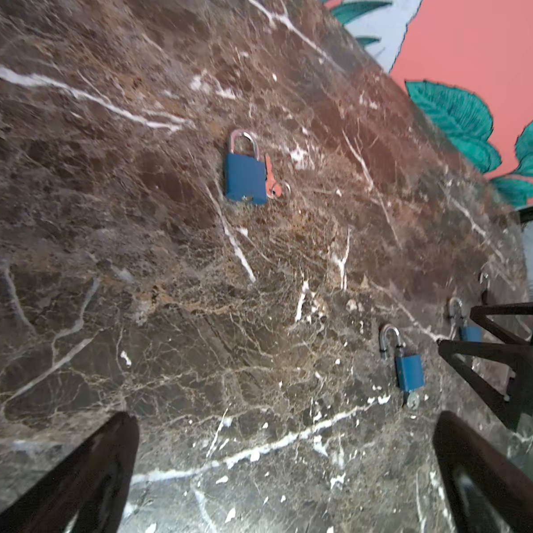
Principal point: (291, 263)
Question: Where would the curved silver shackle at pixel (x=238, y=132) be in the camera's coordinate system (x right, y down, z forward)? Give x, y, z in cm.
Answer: [-4.1, -10.3, 26.5]

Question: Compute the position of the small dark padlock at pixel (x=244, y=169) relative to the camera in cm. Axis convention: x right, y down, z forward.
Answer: [-3.4, -7.1, 25.8]

